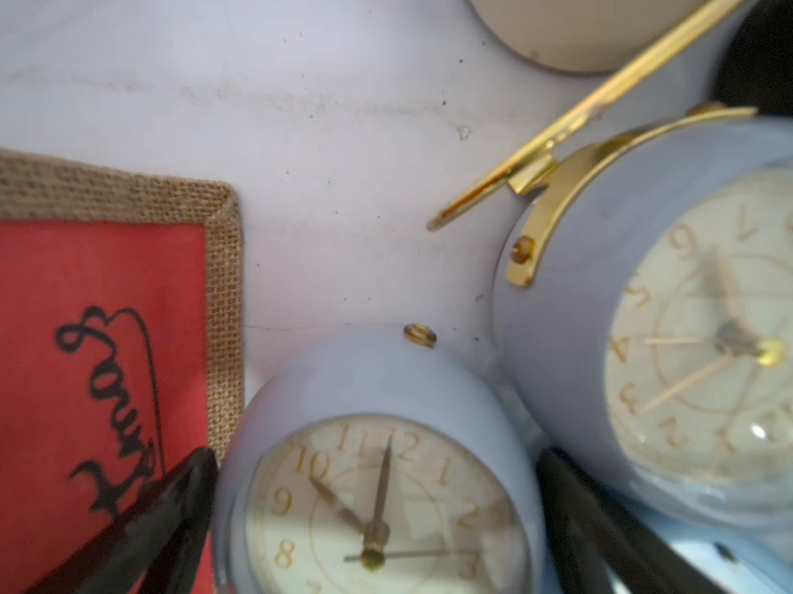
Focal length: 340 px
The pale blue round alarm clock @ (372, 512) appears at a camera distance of 0.080 m.
